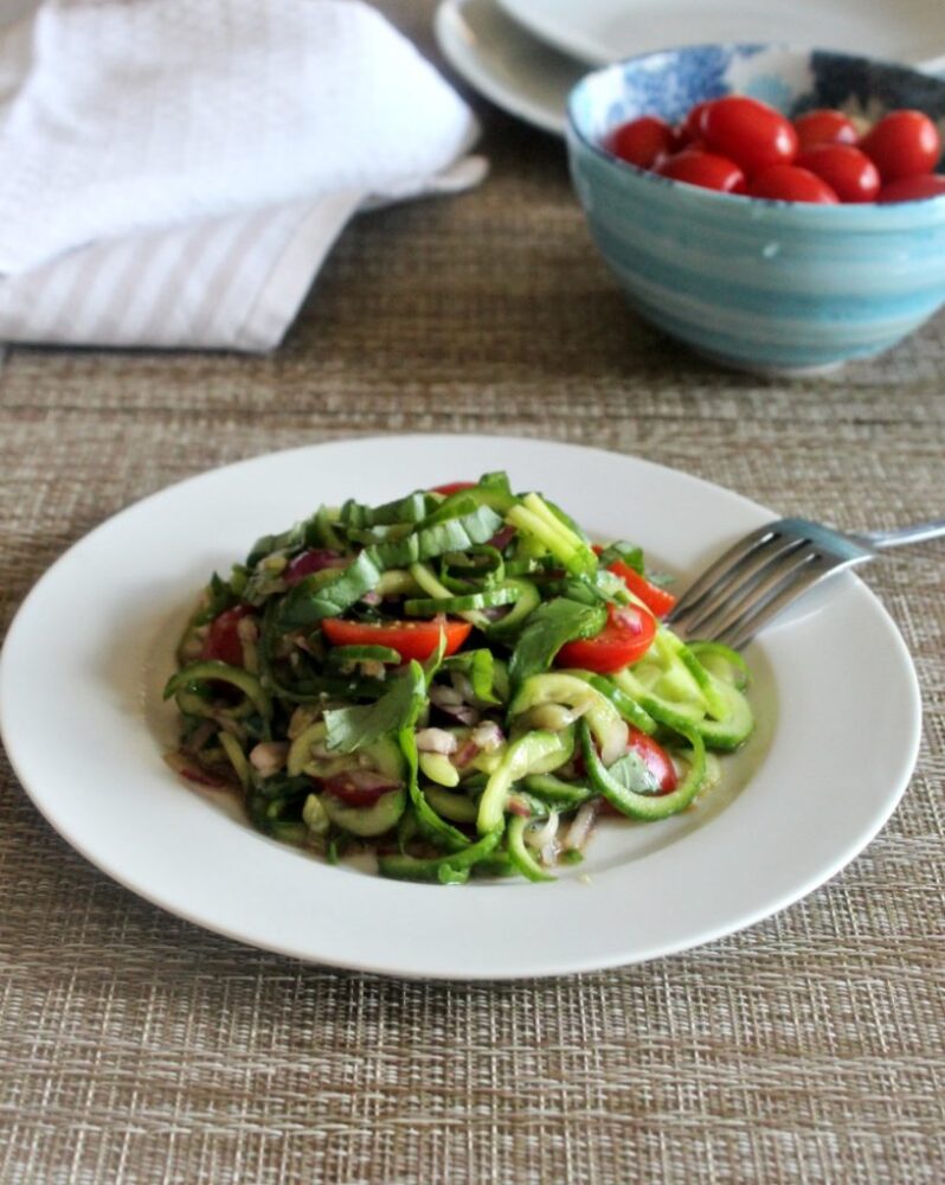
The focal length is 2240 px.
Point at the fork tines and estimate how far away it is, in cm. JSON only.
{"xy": [752, 583], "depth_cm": 62.2}
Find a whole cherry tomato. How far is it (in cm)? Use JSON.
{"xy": [749, 133], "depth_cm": 76.3}
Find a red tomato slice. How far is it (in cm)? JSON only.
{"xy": [398, 635], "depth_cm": 55.0}
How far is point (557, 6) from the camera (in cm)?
98.7
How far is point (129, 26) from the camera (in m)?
0.900
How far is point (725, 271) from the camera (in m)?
0.733
